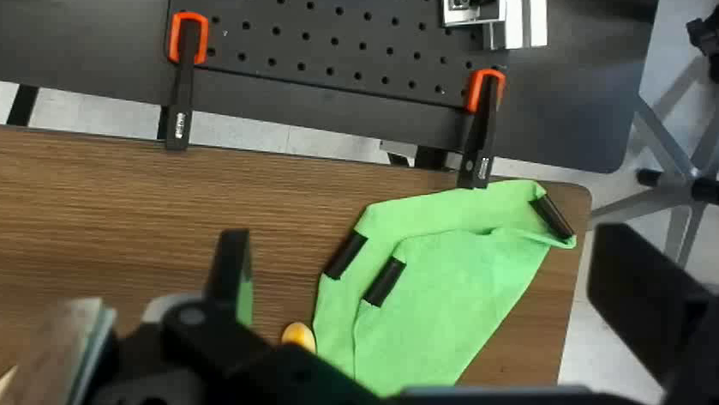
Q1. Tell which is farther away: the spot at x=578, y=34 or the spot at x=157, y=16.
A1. the spot at x=578, y=34

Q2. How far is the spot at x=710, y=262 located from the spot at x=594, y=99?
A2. 119.1 cm

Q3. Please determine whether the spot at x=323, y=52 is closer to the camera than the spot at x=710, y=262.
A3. yes

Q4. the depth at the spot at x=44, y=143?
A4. 49.8 cm

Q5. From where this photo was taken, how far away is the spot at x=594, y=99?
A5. 63.4 cm

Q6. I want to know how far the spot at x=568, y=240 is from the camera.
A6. 63.4 cm

